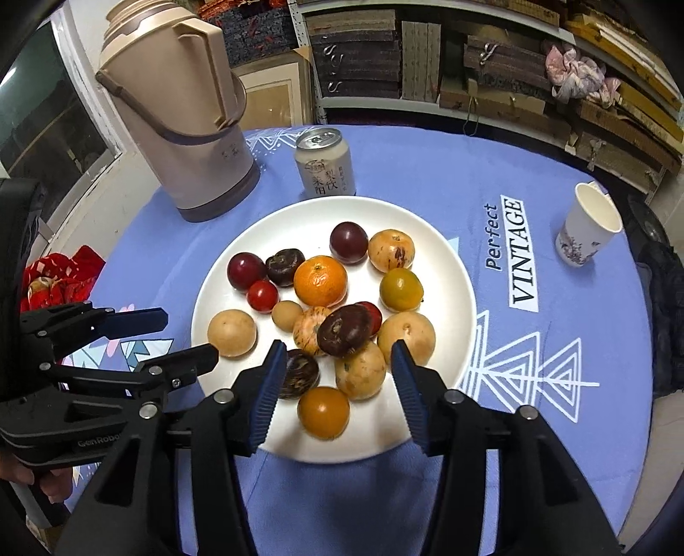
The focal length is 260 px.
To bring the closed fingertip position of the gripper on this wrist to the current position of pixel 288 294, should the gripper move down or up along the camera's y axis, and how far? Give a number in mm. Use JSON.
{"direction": "up", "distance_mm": 24}

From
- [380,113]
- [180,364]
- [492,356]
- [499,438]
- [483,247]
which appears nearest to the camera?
[499,438]

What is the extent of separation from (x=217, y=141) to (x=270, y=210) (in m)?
0.124

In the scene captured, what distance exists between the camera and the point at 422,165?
0.341 meters

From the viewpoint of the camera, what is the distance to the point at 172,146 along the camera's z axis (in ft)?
0.814

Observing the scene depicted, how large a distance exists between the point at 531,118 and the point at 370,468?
4.153ft

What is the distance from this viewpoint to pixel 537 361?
185 millimetres

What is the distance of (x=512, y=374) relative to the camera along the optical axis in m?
0.186

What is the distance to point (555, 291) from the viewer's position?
0.215m

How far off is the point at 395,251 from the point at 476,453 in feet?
0.606

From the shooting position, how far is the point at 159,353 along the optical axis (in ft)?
0.823

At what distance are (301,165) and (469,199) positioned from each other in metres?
0.213

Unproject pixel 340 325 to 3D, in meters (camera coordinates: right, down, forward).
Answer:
(0.001, 0.030, 0.178)

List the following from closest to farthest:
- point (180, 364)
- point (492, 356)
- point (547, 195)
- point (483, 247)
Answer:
point (180, 364) → point (492, 356) → point (483, 247) → point (547, 195)

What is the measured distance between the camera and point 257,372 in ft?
0.309

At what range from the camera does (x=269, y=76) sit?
0.915 meters

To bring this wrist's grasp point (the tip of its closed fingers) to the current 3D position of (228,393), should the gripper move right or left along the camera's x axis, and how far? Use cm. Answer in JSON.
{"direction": "left", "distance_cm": 3.8}

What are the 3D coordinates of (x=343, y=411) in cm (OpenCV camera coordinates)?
(0.4, 9.0, 16.6)

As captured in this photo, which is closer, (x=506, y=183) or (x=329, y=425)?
(x=329, y=425)

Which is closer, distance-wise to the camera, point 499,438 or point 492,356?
point 499,438

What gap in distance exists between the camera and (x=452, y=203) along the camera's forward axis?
11.70 inches

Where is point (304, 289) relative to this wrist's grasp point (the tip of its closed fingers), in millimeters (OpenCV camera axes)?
(-29, -30, 91)

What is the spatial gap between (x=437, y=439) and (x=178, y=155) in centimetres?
36.9

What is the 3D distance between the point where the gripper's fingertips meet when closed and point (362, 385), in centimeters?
5.7

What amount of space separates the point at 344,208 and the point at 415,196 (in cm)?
10.0

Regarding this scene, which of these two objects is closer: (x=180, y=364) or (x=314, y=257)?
(x=180, y=364)

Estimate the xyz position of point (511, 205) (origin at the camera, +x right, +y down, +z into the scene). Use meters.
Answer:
(0.230, -0.101, 0.284)
